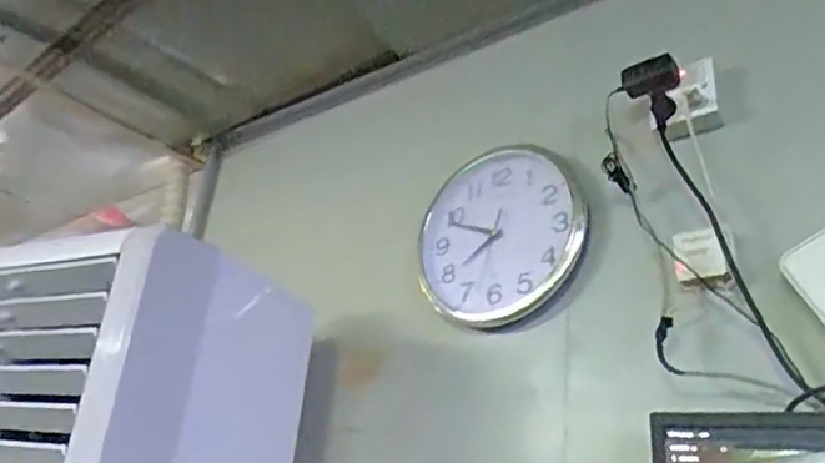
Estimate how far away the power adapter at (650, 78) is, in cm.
92.4
